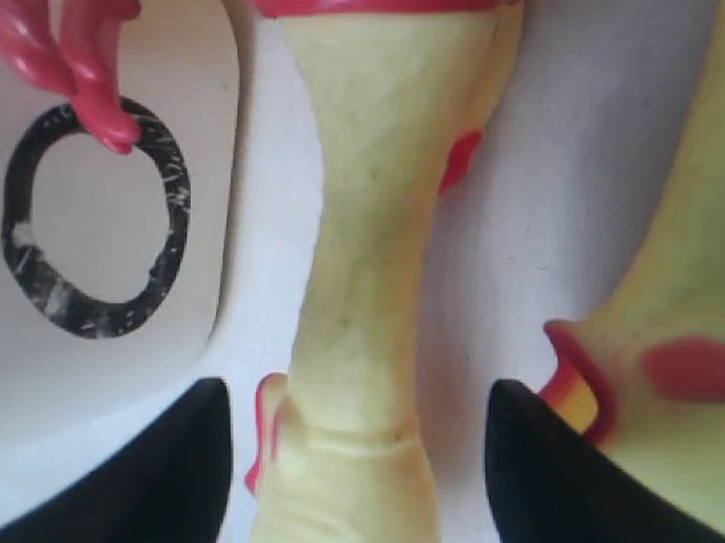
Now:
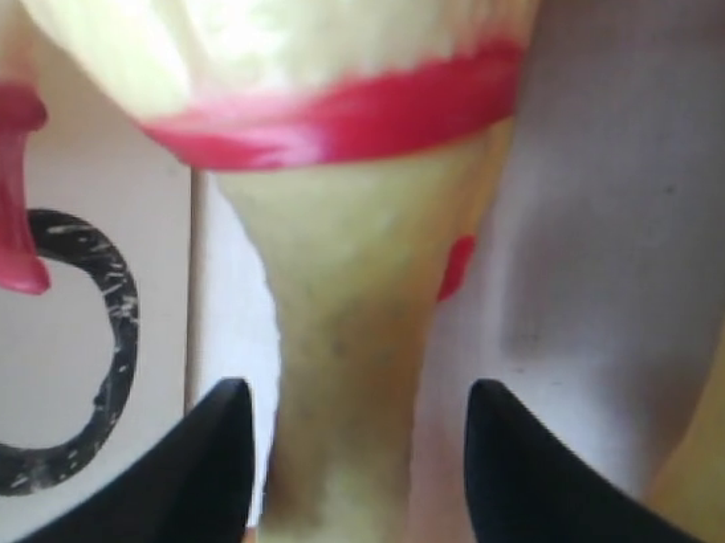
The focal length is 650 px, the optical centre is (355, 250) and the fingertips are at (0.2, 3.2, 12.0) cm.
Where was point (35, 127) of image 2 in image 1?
[130, 17]
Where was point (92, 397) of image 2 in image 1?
[148, 268]
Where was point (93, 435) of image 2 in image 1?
[147, 301]
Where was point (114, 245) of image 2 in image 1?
[175, 140]
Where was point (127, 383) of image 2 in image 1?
[176, 264]
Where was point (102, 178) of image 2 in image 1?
[171, 81]
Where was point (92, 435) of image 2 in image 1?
[146, 301]
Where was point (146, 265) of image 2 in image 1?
[198, 164]
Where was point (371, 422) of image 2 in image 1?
[394, 240]
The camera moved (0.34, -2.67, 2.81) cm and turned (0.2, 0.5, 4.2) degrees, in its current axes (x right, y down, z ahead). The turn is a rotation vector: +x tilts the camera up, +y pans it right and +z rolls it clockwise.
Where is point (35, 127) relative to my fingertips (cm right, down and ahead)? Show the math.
Same point in image 1: (130, 17)
Lens distortion: small
Corrected for the turn = (130, 17) rotated by (-0.2, -0.5, -4.2) degrees = (107, 36)
Shift in y = 36 - 127 = -91 px
Pixels from centre = 36 - 250 = -214 px
Depth = (focal length * move down - pixels from centre * move ahead) / shift = (650 * (-2.67) - (-214) * 2.81) / (-91) = (-1735.5 - (-601.34)) / (-91) = -1134.16 / (-91) = 12.5 cm
Right of the camera = (x - centre x) * depth / focal length = (35 - 355) * 12.5 / 650 = -6.2 cm
Down from the camera = (y - centre y) * depth / focal length = (127 - 250) * 12.5 / 650 = -2.4 cm
From the fingertips = (right, down, depth) - fingertips = (-6.2, -2.4, 12.5) - (0.2, 3.2, 12.0) = (-6.4, -5.6, 0.5) cm
If I closed now, would that point be between the fingertips? no
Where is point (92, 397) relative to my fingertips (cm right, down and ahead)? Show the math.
Same point in image 1: (148, 268)
Lens distortion: small
Corrected for the turn = (148, 268) rotated by (-0.2, -0.5, -4.2) degrees = (144, 286)
Shift in y = 286 - 397 = -111 px
Pixels from centre = 286 - 250 = 36 px
Depth = (focal length * move down - pixels from centre * move ahead) / shift = (650 * (-2.67) - 36 * 2.81) / (-111) = (-1735.5 - 101.16) / (-111) = -1836.66 / (-111) = 16.5 cm
Right of the camera = (x - centre x) * depth / focal length = (92 - 355) * 16.5 / 650 = -6.7 cm
Down from the camera = (y - centre y) * depth / focal length = (397 - 250) * 16.5 / 650 = 3.7 cm
From the fingertips = (right, down, depth) - fingertips = (-6.7, 3.7, 16.5) - (0.2, 3.2, 12.0) = (-6.9, 0.5, 4.5) cm
If I closed now, would that point be between the fingertips? no
